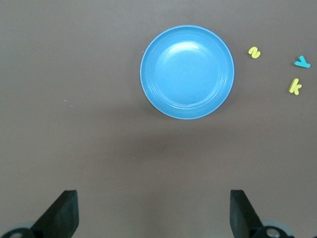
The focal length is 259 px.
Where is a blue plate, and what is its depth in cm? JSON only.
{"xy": [187, 71], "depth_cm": 55.4}
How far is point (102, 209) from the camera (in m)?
0.622
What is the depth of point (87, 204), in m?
0.618
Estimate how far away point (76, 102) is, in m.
0.572
